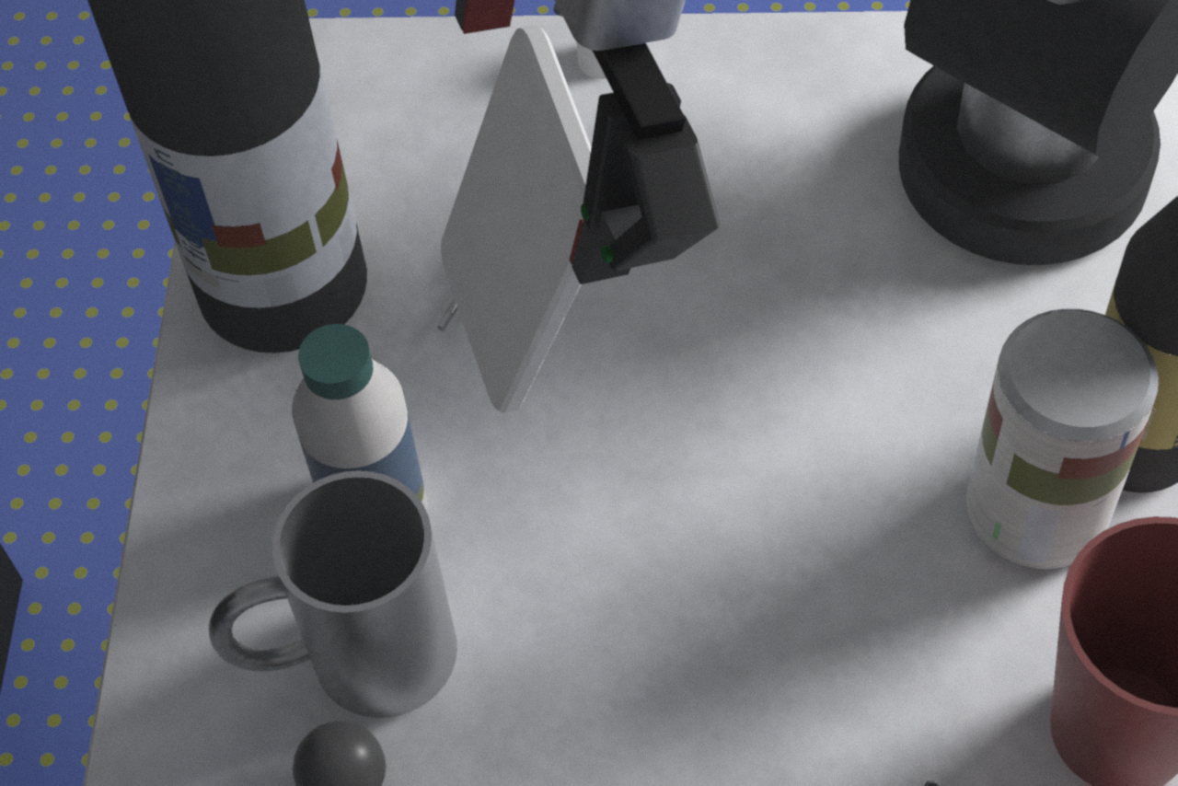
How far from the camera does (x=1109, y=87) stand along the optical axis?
885 millimetres

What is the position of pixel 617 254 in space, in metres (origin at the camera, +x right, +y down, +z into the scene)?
(0.007, -0.037, 0.528)

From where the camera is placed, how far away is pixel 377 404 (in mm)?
851

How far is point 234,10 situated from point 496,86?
23.6 cm

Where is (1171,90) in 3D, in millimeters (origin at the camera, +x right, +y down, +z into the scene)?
(312, -162, 1063)

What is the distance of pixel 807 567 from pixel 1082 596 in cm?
14.5

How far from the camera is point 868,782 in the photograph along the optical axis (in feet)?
2.828

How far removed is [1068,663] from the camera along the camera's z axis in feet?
2.573

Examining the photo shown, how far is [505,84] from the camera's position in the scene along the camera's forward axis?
1.961 ft

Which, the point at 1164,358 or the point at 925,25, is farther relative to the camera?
the point at 925,25

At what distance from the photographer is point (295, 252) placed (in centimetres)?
93.6

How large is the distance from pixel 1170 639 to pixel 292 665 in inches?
15.02

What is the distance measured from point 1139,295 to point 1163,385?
0.052m

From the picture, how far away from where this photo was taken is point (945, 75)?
1029mm

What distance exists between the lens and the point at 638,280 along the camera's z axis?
101.1cm

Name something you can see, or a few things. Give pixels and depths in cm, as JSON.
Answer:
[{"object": "ball", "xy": [339, 757], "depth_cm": 83.7}, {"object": "bottle", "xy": [352, 410], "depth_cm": 84.4}]

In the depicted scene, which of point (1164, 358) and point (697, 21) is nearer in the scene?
point (1164, 358)
